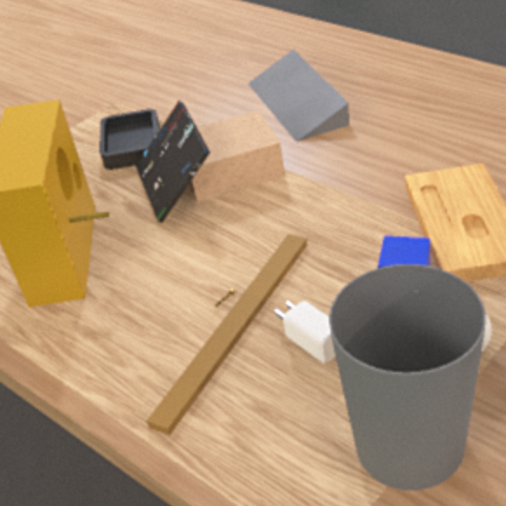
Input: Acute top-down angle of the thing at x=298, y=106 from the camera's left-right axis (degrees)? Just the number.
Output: 69
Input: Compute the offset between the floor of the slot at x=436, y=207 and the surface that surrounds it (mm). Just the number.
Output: 5
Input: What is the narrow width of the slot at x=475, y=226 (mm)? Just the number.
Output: 20
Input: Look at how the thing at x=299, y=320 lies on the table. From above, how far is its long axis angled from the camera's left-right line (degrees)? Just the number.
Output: 50
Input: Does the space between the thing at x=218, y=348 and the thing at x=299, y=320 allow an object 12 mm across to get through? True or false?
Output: True.
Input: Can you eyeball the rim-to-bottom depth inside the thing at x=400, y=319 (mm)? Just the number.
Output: 125
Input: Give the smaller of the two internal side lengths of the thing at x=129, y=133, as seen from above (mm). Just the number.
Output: 55
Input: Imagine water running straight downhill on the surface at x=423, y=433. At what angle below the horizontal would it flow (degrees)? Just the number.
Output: 86
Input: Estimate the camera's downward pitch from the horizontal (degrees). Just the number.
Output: 39
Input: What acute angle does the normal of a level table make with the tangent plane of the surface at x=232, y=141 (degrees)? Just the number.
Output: 90
